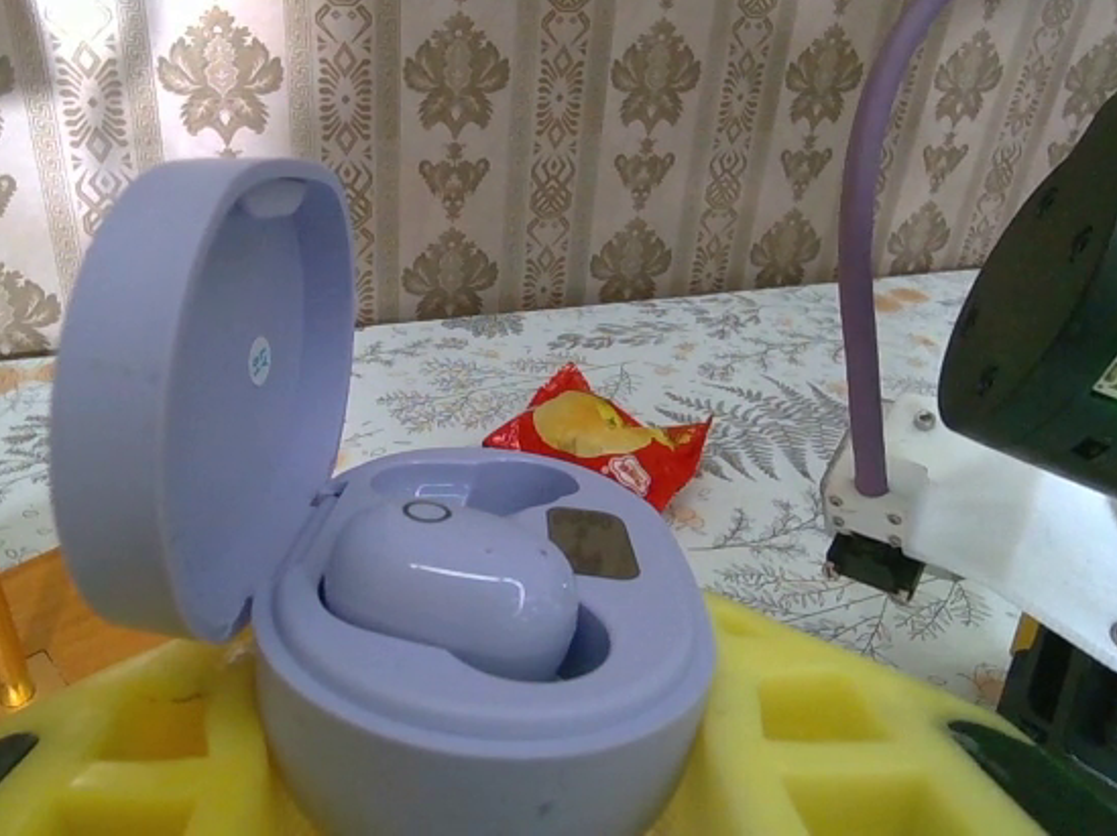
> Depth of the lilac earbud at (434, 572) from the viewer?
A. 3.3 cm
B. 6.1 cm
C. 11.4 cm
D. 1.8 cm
B
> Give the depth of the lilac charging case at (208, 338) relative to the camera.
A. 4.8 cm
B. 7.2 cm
B
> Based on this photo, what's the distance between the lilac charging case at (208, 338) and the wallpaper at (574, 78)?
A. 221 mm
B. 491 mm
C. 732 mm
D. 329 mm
B
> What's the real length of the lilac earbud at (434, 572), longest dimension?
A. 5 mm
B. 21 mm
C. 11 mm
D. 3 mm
B
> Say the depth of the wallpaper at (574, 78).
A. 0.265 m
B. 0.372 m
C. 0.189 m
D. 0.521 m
D
